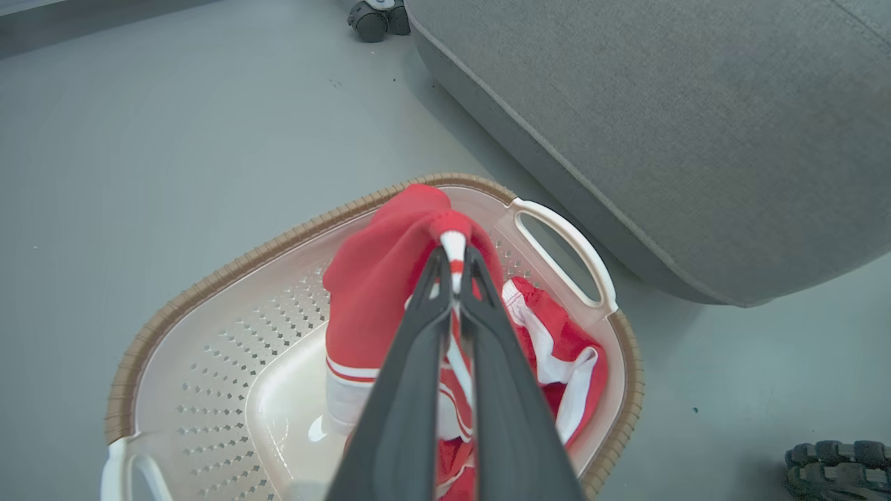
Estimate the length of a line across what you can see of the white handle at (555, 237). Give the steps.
Actual size ≈ 10.7 cm
Edge pixels: (521, 199), (617, 307)
Size in the image = √((617 − 521)² + (307 − 199)²) = 144 px
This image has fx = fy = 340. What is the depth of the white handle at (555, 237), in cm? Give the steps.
Depth = focal length × actual size / size in the image = 340 × 10.7 / 144 = 25.3 cm
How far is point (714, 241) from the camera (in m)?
0.293
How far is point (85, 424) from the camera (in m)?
0.281
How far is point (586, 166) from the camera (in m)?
0.353
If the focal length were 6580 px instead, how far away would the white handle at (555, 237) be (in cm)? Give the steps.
Depth = focal length × actual size / size in the image = 6580 × 10.7 / 144 = 488.9 cm
